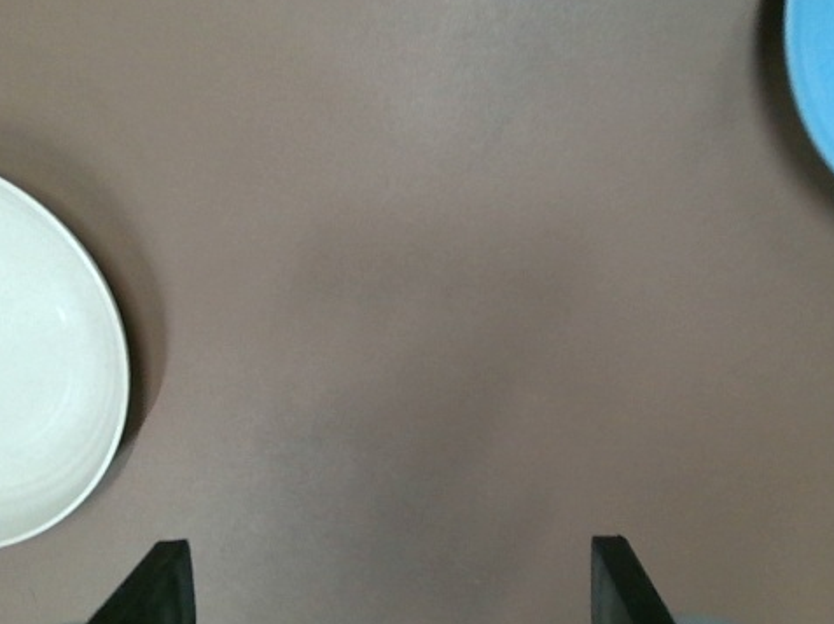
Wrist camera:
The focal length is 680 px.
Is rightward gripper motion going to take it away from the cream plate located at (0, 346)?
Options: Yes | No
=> Yes
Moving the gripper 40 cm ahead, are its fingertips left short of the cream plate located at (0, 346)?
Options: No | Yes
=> No
